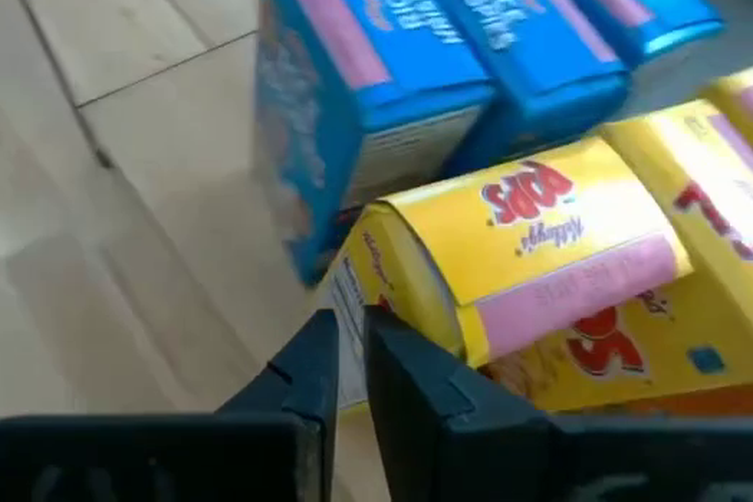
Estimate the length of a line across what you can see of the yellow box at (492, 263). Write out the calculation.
Actual size ≈ 4.0 cm
Endpoints: (466, 176), (519, 349)
Apparent size = √((519 - 466)² + (349 - 176)²) = 181 px
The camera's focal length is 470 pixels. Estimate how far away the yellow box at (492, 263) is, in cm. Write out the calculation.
Depth = focal length · actual size / apparent size = 470 · 4.0 / 181 = 10.4 cm
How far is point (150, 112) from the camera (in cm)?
25.5
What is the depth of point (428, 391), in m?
0.07
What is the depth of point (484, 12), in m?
0.13
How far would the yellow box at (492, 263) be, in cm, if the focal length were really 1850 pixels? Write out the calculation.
Depth = focal length · actual size / apparent size = 1850 · 4.0 / 181 = 40.9 cm
